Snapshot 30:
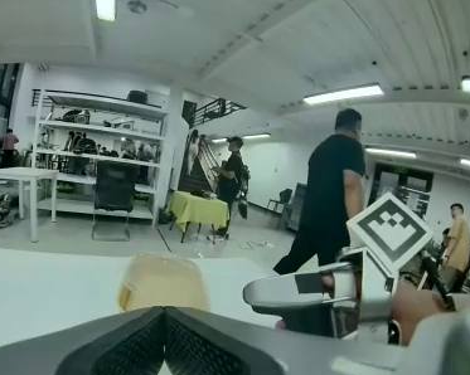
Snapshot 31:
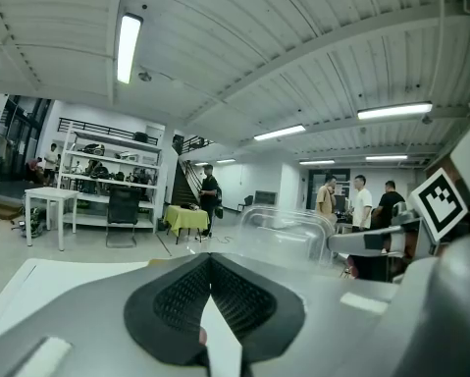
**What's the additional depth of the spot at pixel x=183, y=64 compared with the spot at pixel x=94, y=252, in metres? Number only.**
0.31

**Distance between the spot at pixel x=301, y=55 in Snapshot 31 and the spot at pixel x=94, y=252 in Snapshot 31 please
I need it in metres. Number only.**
3.68

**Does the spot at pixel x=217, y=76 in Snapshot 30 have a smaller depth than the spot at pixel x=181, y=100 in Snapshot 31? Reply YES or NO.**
NO

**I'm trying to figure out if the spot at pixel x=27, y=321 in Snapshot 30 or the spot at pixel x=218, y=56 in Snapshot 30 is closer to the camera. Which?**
spot at pixel x=27, y=321 in Snapshot 30

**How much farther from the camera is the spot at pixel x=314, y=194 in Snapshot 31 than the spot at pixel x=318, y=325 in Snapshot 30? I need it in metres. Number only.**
5.86

